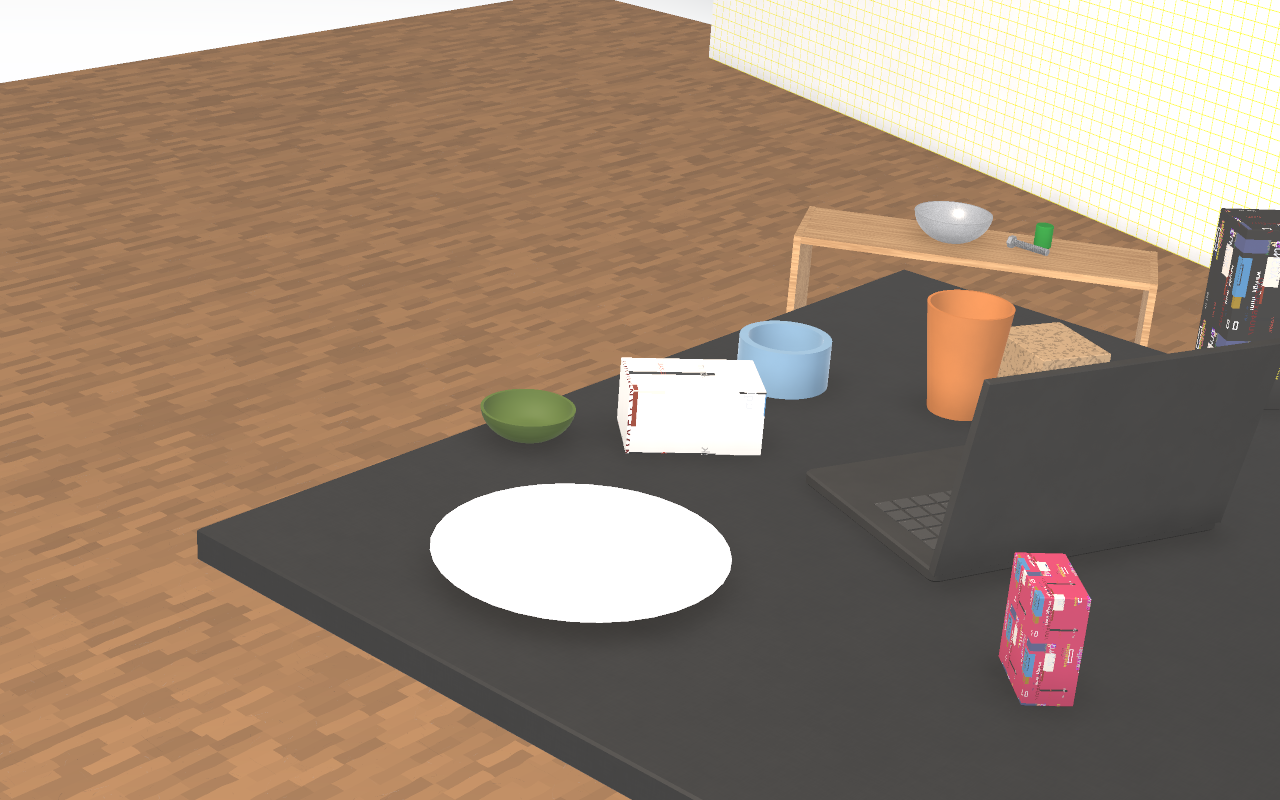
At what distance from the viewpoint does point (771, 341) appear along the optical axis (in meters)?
2.09

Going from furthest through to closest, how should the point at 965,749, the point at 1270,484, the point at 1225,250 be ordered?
the point at 1225,250, the point at 1270,484, the point at 965,749

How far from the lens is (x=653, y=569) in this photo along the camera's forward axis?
5.451 ft

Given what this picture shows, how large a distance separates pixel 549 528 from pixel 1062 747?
47.8 cm

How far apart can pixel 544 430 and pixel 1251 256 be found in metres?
0.73

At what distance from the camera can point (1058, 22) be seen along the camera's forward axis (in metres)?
5.71

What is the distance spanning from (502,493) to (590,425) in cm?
21.1

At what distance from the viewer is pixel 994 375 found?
1993mm

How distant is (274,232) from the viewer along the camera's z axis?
5.14 m

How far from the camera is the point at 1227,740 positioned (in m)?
1.48

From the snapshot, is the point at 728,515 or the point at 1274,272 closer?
the point at 728,515

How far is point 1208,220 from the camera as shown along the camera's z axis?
5356 millimetres

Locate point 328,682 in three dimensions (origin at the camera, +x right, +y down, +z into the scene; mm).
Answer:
(-484, 439, 3173)

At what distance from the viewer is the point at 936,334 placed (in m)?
1.98

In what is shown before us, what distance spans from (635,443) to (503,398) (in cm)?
13.9

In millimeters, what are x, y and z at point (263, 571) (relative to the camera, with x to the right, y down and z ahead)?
(-302, 137, 1636)

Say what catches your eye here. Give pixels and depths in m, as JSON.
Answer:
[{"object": "cup", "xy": [963, 348], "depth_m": 1.964}, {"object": "plate", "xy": [580, 553], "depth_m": 1.679}]

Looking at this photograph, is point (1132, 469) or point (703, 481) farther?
point (703, 481)
